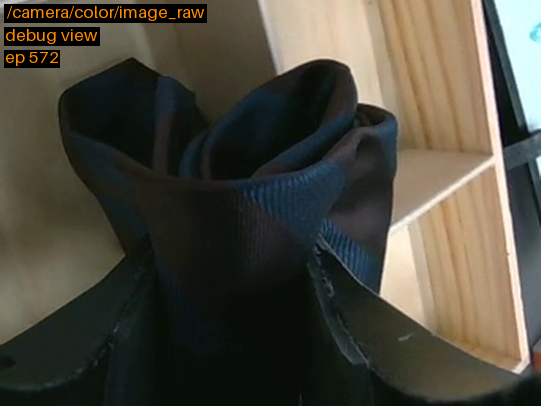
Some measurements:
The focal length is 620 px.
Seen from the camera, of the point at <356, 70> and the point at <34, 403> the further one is the point at <356, 70>.
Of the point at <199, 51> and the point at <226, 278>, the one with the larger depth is the point at <199, 51>.
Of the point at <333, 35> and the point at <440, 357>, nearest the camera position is the point at <440, 357>.
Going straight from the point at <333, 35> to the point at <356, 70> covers 19 millimeters.
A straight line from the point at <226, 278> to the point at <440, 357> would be 47 millimeters long.
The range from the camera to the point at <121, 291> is 104 millimeters.
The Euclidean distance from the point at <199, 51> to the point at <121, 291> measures 117 millimeters.
